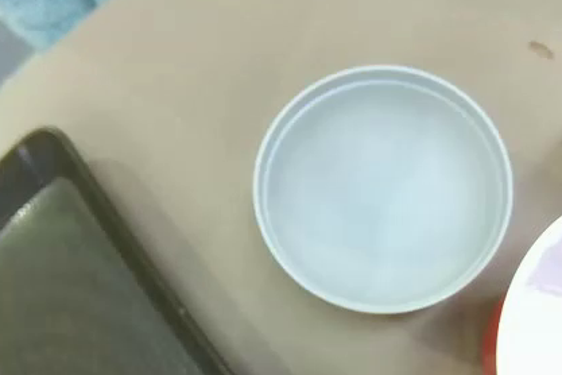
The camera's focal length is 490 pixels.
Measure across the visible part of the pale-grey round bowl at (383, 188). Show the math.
True size ≈ 11.2 cm
Edges: (252, 190), (512, 190)
Size in pixels = 512 − 252 = 260 px
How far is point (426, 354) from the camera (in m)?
0.228
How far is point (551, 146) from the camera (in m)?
0.241
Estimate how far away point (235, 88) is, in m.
0.278
